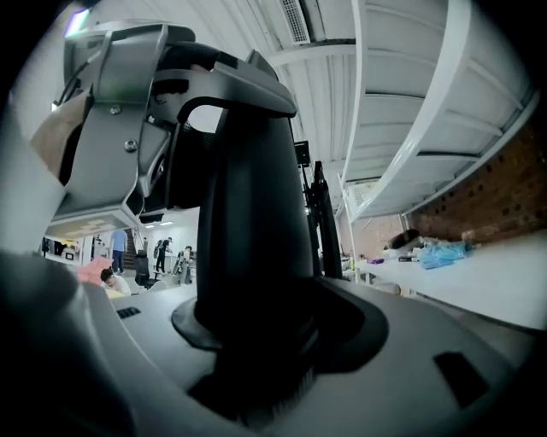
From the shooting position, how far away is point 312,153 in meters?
2.239

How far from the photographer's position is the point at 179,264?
164.17 inches

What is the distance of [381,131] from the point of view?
620 mm

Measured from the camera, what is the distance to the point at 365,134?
0.667 meters

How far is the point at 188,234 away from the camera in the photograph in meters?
4.677

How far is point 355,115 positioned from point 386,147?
462 millimetres

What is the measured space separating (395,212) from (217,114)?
7.776 ft

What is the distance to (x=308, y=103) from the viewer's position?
4.327 feet

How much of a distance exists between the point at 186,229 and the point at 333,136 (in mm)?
5877

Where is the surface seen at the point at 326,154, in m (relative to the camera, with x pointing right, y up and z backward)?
(0.952, 1.167, -2.245)

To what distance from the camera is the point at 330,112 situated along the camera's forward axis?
55.64 inches

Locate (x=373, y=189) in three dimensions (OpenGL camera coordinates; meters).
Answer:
(0.508, 0.133, -0.585)

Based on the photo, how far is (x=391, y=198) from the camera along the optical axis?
1.981 ft

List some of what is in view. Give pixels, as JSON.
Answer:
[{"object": "grey bracket", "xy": [120, 112]}]

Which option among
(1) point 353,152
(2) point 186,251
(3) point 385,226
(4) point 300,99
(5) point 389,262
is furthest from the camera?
(2) point 186,251

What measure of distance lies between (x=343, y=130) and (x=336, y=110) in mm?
403

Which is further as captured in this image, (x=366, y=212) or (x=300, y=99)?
(x=300, y=99)

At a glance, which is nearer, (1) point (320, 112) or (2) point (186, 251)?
(1) point (320, 112)
